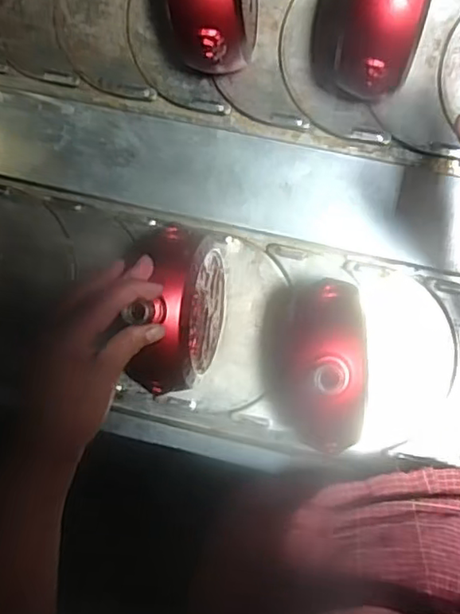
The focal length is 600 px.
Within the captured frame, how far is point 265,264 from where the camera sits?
0.58 meters

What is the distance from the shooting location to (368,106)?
0.56 metres

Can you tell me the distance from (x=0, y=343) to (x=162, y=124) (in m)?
0.27

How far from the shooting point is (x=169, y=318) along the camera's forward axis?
0.46 m

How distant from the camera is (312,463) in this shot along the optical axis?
57.4 cm

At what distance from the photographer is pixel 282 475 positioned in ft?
1.88

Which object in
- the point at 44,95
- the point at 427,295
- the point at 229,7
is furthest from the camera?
the point at 44,95

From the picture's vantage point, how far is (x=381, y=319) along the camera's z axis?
0.56 meters

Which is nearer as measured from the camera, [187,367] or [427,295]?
[187,367]

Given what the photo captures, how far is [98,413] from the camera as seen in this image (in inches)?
17.00

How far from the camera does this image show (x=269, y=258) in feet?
1.91

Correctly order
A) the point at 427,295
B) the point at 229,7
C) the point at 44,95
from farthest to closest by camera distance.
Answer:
the point at 44,95
the point at 427,295
the point at 229,7

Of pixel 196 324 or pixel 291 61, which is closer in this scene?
pixel 196 324

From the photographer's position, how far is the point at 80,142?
1.972ft

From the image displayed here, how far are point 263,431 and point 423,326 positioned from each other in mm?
186

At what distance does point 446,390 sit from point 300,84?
0.32 m

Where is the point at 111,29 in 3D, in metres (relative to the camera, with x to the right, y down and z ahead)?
(-0.114, -0.269, 0.604)

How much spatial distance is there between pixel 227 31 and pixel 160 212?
7.14 inches

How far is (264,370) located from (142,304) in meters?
0.19

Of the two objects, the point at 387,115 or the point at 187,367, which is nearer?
the point at 187,367

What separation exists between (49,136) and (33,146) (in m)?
0.02

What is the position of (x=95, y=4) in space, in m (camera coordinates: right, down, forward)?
(-0.128, -0.294, 0.607)

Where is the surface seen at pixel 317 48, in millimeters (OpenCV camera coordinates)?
(83, -242, 566)
